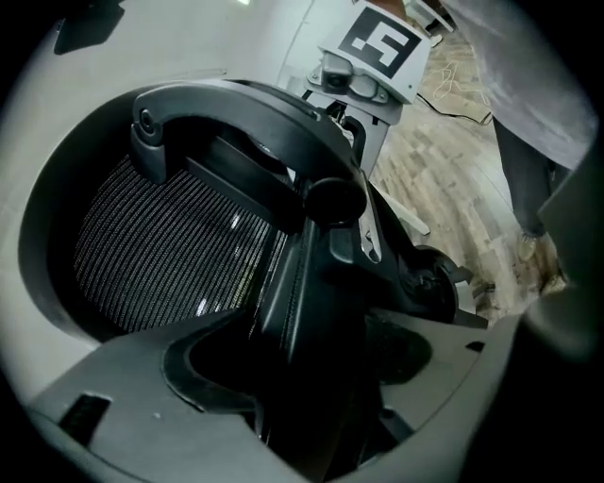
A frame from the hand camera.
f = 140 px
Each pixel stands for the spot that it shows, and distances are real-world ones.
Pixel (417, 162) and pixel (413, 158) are 0.151 metres apart.
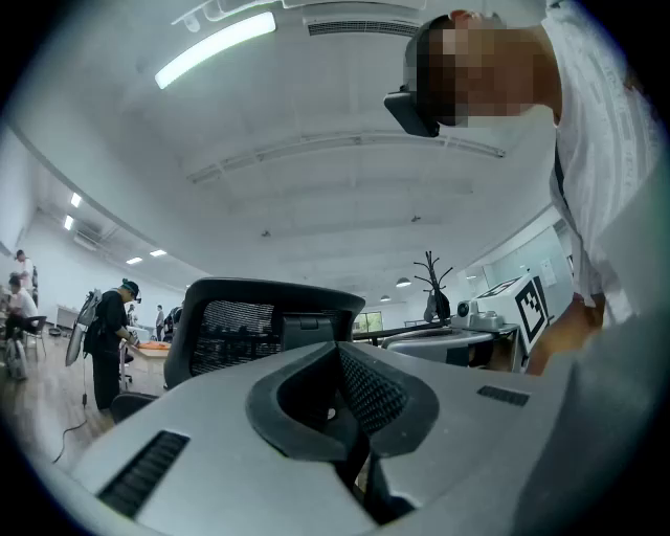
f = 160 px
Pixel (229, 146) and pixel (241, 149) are 0.241 metres apart.
